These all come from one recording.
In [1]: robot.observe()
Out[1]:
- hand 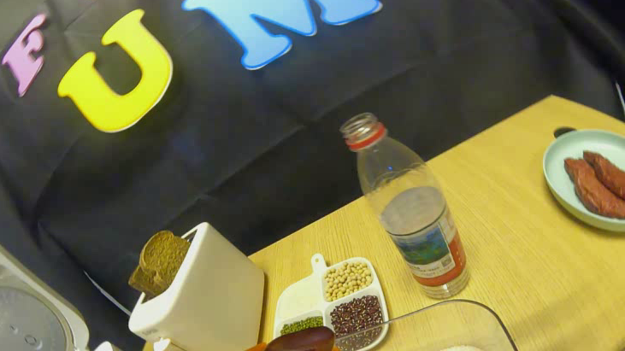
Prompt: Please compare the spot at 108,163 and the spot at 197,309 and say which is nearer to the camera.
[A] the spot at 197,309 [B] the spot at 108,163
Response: [A] the spot at 197,309

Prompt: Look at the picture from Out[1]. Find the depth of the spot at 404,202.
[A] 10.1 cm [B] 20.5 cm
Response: [B] 20.5 cm

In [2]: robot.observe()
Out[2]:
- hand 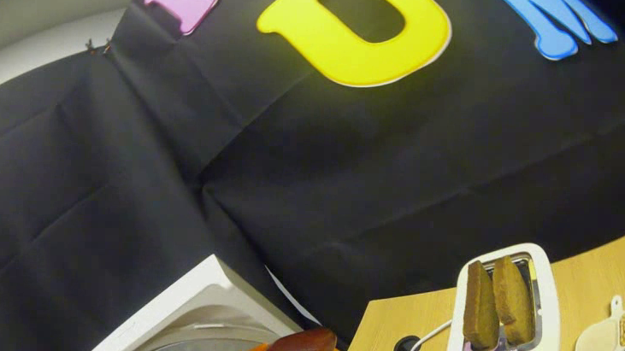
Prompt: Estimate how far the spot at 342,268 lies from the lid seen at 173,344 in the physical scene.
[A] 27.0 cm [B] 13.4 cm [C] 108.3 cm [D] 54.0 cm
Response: [D] 54.0 cm

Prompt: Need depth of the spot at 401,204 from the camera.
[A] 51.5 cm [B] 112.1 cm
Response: [A] 51.5 cm

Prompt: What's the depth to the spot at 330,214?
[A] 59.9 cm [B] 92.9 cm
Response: [A] 59.9 cm

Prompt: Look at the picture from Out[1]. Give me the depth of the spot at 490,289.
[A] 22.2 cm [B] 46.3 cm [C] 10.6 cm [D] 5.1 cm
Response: [A] 22.2 cm

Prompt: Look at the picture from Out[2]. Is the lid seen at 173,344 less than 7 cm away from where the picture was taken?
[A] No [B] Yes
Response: [A] No

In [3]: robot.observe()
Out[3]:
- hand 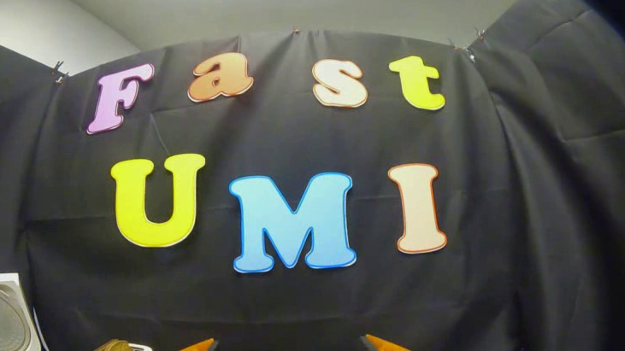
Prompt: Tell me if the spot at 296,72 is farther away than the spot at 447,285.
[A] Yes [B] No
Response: [A] Yes

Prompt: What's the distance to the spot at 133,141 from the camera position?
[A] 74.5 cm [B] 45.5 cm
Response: [A] 74.5 cm

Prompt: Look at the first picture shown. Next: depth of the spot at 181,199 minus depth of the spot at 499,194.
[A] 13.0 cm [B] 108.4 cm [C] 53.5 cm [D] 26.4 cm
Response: [D] 26.4 cm

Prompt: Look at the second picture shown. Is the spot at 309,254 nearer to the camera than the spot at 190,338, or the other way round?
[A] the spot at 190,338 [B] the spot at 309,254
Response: [A] the spot at 190,338

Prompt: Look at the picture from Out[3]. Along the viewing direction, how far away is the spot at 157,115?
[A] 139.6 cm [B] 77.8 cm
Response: [B] 77.8 cm

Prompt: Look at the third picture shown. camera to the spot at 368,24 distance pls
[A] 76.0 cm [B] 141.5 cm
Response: [B] 141.5 cm

